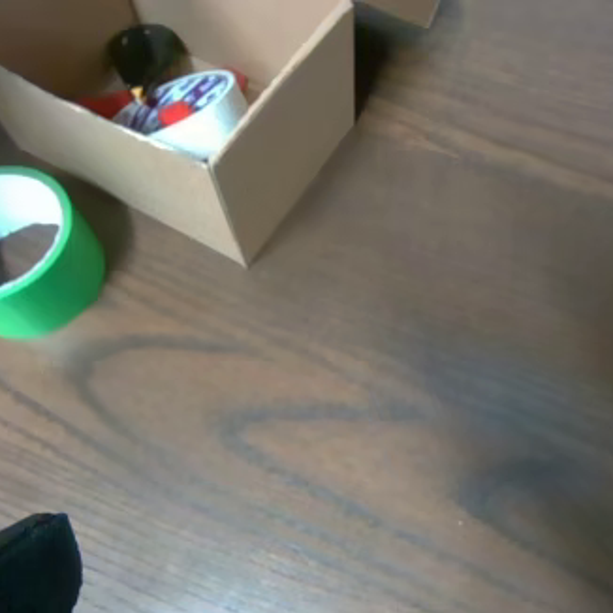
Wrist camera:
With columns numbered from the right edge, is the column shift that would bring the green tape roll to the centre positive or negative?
Negative.
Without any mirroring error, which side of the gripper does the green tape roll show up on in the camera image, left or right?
Left.
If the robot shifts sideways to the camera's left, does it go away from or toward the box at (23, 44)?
Toward.
